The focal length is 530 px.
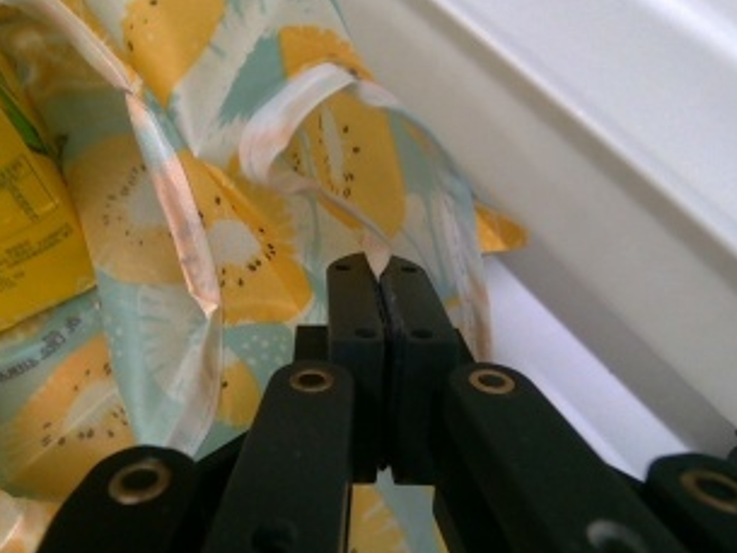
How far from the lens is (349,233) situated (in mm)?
127

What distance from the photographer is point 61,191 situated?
0.381 ft

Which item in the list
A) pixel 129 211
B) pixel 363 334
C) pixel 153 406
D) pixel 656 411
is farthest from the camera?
pixel 656 411

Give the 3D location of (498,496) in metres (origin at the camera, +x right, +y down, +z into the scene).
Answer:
(0.014, 0.023, 0.057)

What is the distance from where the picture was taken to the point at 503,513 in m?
0.056

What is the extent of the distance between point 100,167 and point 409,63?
3.24 inches

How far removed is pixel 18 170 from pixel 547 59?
14.8 centimetres

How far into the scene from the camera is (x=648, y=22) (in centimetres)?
18.0

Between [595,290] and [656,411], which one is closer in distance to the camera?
[595,290]

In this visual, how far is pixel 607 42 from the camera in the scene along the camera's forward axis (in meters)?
0.173

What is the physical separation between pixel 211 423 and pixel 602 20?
17.3cm

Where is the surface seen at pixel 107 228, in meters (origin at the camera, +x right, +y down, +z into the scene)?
(-0.066, -0.012, 0.127)

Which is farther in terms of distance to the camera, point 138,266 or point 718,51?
point 718,51

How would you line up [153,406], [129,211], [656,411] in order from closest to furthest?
[153,406]
[129,211]
[656,411]

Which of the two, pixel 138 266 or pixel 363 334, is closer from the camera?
pixel 363 334

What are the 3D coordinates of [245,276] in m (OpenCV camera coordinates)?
(-0.029, 0.000, 0.122)

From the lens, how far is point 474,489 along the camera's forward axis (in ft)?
0.219

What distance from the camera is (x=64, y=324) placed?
13.8 cm

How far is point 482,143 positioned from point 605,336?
3.07 inches

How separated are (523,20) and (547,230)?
85mm

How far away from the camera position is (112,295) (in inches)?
4.35

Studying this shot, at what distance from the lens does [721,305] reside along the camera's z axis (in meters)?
0.101

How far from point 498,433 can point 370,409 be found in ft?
0.079
